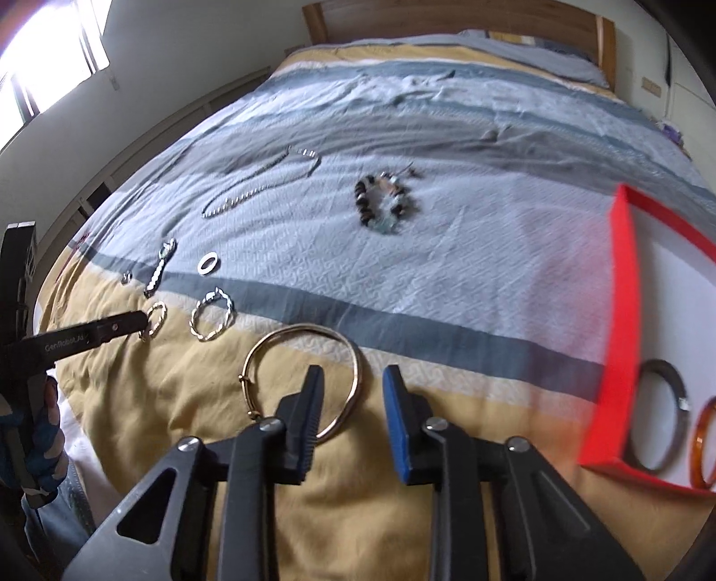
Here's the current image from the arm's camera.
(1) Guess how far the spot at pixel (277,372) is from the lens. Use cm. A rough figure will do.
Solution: Roughly 14 cm from the viewpoint.
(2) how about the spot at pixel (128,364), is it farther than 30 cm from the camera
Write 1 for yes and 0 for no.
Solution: 0
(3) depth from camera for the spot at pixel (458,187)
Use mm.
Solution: About 211 mm.
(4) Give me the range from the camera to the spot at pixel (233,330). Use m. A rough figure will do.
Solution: The camera is 0.17 m from the spot at pixel (233,330).
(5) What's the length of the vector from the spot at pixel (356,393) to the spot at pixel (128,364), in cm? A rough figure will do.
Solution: About 20 cm, straight-line.
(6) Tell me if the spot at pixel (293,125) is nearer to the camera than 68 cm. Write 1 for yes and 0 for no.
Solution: 1
